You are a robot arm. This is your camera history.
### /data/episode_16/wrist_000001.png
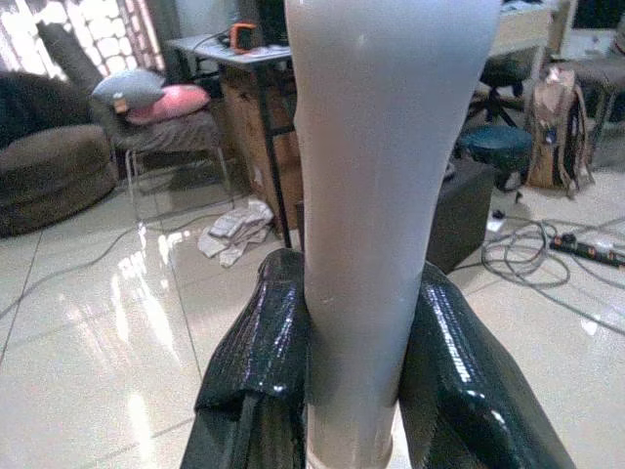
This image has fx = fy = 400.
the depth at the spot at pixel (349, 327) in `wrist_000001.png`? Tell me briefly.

6.7 centimetres, roughly.

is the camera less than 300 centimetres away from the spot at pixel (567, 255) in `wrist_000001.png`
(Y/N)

Y

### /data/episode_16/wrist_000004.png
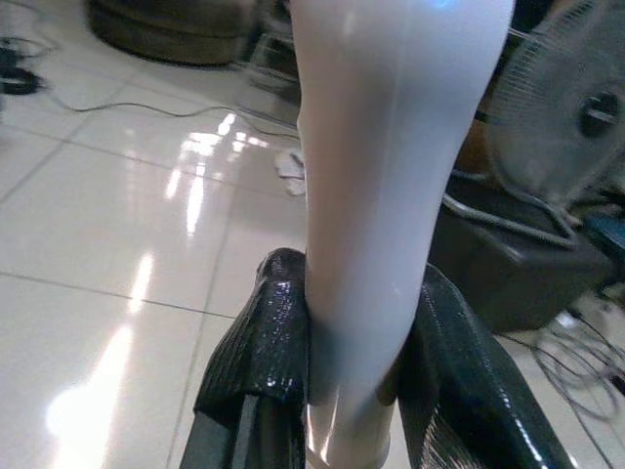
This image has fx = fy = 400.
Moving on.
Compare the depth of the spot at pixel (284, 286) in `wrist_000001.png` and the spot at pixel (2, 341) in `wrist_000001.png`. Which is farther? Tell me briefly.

That would be the spot at pixel (2, 341) in `wrist_000001.png`.

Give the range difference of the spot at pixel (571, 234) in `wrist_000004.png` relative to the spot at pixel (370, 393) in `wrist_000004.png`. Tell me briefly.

Roughly 94.1 centimetres farther from the camera.

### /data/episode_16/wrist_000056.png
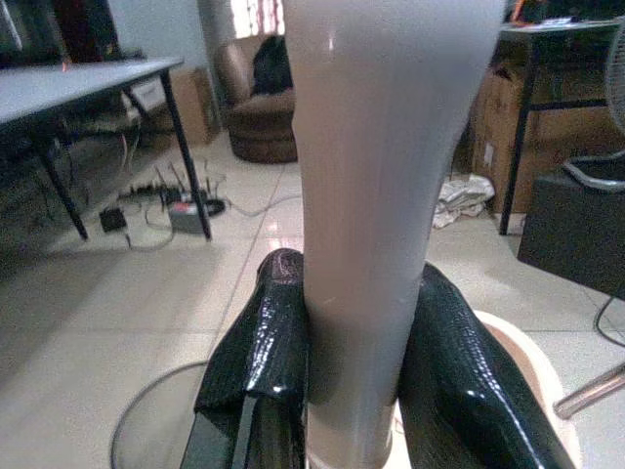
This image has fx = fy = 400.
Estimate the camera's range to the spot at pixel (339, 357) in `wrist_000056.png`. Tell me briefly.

I'd say 7.0 centimetres.

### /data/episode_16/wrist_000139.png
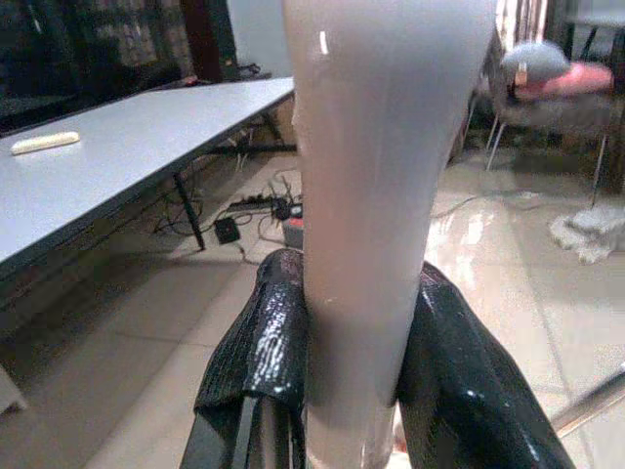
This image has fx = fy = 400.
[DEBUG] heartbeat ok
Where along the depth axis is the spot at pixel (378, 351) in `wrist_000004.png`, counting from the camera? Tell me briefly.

6.8 centimetres or so.

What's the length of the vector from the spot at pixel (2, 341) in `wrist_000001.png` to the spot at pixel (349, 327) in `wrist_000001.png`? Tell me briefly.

Estimated: 151.4 centimetres.

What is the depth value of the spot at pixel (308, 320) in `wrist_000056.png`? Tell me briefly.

Close to 7.1 centimetres.

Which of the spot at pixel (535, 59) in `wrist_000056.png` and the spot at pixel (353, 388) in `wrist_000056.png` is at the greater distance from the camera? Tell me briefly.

The spot at pixel (535, 59) in `wrist_000056.png`, I'd say.

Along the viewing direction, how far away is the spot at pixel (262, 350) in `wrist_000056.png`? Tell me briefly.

Close to 6.0 centimetres.

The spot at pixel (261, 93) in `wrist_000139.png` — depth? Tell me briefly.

Somewhere near 110.7 centimetres.

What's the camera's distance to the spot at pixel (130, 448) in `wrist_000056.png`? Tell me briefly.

63.8 centimetres from the camera.

